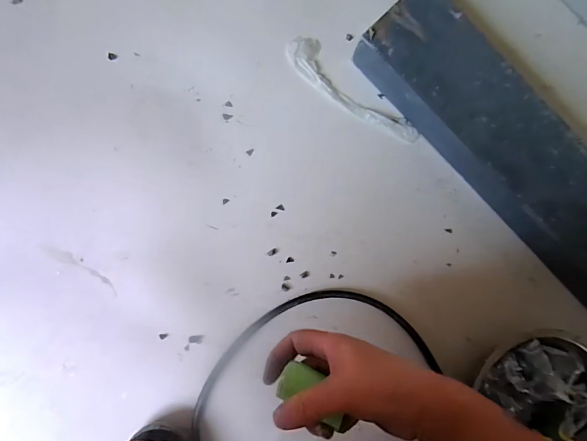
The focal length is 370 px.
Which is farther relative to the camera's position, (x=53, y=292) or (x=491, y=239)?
(x=491, y=239)

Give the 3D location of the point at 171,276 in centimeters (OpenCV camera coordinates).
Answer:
(-13.4, 6.1, 40.7)

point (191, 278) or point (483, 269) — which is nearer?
point (191, 278)

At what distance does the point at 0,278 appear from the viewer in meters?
0.385

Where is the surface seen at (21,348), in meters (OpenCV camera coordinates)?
(-0.280, 0.131, 0.381)

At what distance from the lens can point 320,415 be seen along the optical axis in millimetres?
263

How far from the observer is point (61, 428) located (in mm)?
383

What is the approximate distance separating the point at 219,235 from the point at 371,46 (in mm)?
262

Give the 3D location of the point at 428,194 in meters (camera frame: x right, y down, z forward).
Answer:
(0.164, -0.032, 0.448)

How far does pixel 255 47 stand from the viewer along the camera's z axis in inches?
17.23

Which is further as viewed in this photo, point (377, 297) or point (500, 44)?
point (500, 44)

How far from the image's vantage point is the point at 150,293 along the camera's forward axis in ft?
1.321

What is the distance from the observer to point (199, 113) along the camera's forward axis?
42.1 centimetres

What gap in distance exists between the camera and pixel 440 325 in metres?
0.443

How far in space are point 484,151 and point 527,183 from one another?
0.190 feet

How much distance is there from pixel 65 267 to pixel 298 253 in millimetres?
248

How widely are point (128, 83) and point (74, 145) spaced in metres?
0.089

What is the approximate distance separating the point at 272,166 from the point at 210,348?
21.5 centimetres

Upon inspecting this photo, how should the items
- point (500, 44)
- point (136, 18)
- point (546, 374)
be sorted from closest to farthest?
point (546, 374) → point (136, 18) → point (500, 44)

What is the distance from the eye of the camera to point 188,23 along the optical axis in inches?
16.76

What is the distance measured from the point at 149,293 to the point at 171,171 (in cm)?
13.6

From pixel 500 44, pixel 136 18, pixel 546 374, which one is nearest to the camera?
pixel 546 374

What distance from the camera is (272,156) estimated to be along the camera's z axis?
1.404 ft
